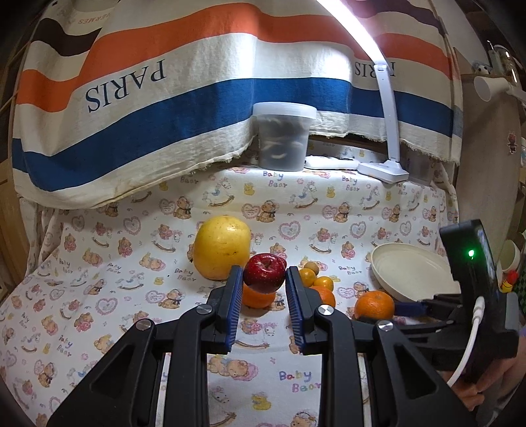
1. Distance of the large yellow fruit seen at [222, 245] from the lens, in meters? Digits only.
0.24
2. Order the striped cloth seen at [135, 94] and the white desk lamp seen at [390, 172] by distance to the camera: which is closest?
striped cloth
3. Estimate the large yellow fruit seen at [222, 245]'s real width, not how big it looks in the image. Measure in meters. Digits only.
0.07
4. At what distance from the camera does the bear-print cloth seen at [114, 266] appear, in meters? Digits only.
0.27
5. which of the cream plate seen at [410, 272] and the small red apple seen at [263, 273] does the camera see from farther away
cream plate
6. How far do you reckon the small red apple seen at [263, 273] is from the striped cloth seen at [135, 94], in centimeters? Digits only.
27
